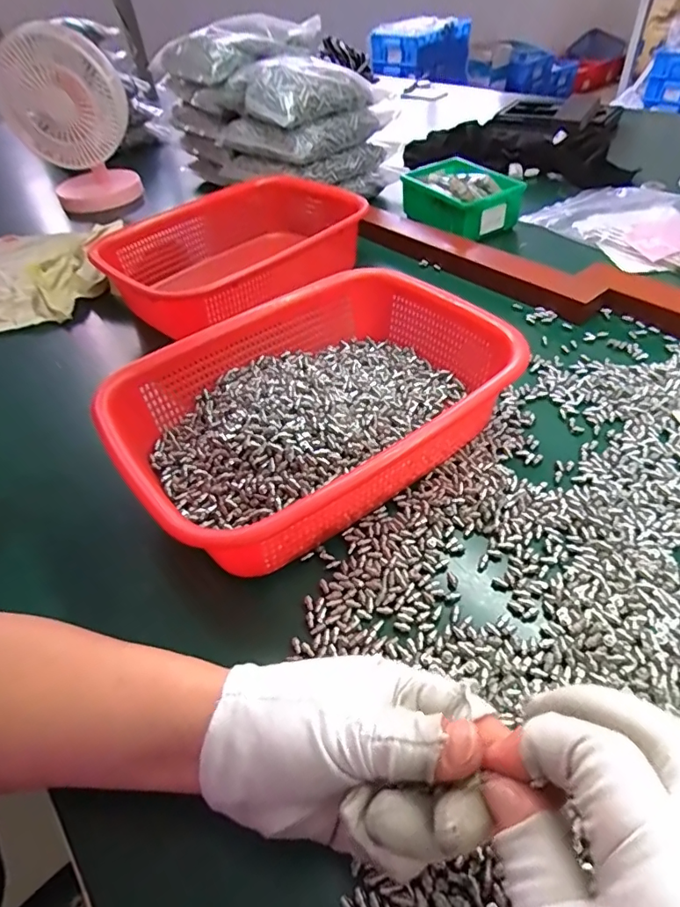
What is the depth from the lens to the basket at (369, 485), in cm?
38.9
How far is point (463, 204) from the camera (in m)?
0.65
